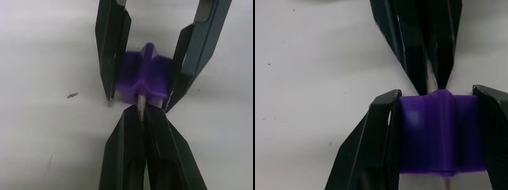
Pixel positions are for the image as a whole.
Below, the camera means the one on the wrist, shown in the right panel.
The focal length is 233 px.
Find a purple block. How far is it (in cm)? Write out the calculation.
Pixel: (439, 135)
Endpoints: (443, 89), (443, 175)
Size in pixels = 175 - 89 = 86 px
Real size ~ 2.9 cm
Distance from the camera = focal length * real size / size in pixels = 233 * 2.9 / 86 = 7.9 cm
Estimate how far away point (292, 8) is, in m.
0.119
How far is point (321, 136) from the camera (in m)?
0.098
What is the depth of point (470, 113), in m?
0.085
